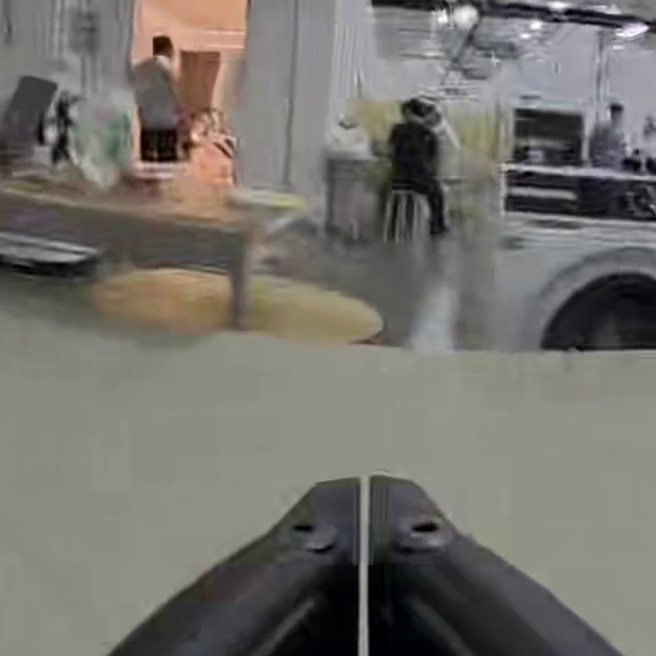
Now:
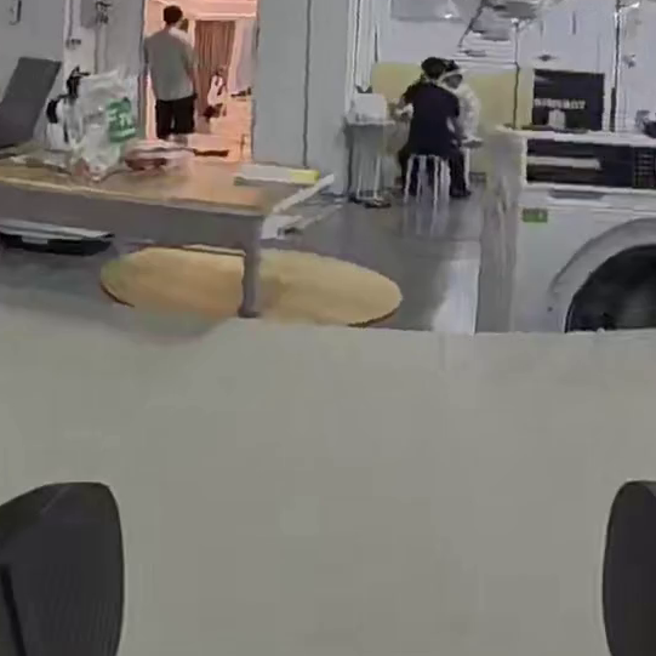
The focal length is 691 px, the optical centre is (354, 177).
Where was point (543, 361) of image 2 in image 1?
[520, 376]
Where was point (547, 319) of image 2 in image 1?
[522, 341]
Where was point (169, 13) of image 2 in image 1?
[157, 42]
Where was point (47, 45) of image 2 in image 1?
[41, 67]
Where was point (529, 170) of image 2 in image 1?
[507, 200]
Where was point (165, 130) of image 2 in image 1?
[149, 158]
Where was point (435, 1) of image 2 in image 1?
[418, 39]
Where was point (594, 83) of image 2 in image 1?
[574, 121]
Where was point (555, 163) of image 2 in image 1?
[533, 193]
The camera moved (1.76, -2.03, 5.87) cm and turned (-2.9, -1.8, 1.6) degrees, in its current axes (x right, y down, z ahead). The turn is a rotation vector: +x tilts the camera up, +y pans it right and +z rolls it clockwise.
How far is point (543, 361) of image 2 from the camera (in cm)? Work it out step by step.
In image 1: (520, 376)
Lens distortion: too large to triangulate
Depth ≈ 86.7 cm
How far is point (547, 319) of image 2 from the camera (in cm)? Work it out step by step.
In image 1: (522, 341)
Lens distortion: too large to triangulate
Depth ≈ 130.6 cm
